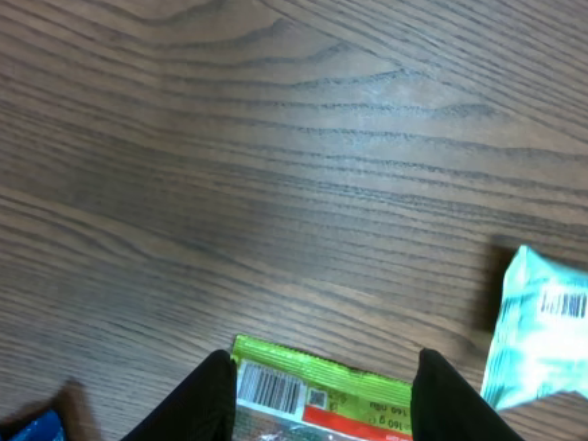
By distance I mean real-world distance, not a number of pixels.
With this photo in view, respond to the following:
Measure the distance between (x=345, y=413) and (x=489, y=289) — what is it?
0.354ft

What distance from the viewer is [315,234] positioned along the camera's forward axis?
23.4cm

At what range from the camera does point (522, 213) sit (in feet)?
0.783

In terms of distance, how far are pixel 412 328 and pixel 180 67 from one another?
0.187 metres

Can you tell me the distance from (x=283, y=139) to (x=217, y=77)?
0.043 metres

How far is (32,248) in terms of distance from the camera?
0.228 meters

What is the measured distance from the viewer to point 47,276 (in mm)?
231

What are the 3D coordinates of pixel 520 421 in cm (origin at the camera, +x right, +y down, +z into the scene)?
(14.5, 12.9, 27.0)

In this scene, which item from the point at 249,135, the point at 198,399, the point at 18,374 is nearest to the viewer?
the point at 198,399

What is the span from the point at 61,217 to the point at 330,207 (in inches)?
5.36

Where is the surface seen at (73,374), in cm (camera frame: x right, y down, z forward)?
(-12.1, 8.4, 24.5)

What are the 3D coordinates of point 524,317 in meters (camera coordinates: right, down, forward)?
(0.126, 0.054, 0.232)

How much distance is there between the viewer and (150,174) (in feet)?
0.731

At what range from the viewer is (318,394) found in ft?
0.782

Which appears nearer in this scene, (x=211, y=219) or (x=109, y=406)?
(x=211, y=219)

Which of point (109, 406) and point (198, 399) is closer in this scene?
point (198, 399)

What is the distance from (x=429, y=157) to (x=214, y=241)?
0.400 ft

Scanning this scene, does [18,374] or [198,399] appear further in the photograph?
[18,374]

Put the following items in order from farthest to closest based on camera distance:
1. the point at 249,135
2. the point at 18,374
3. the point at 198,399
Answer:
1. the point at 18,374
2. the point at 249,135
3. the point at 198,399

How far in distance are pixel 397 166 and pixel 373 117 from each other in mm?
28

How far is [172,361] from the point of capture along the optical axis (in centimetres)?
24.6

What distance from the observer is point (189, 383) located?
7.7cm

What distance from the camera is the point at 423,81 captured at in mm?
219
